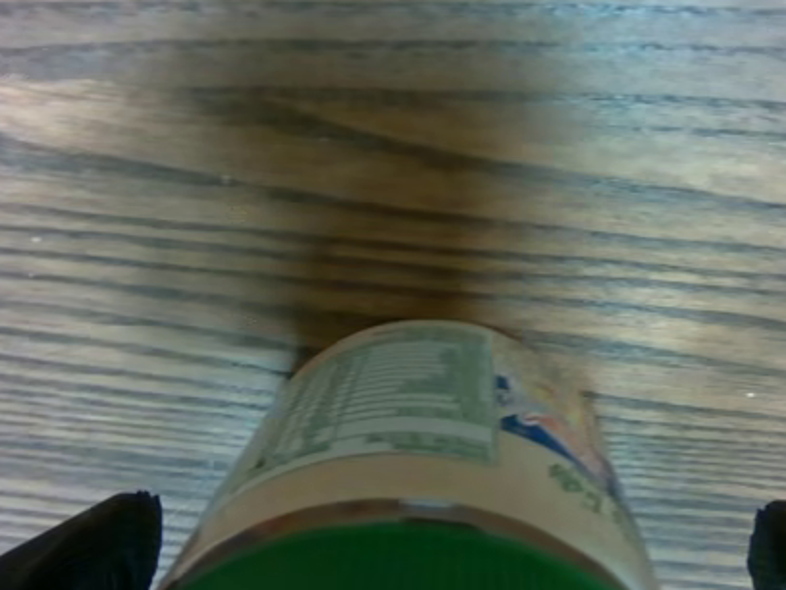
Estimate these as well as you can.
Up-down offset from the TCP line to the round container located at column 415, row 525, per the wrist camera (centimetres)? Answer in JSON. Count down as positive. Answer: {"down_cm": -2.4}
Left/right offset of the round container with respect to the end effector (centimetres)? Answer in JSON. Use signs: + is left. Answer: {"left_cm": 0.4}
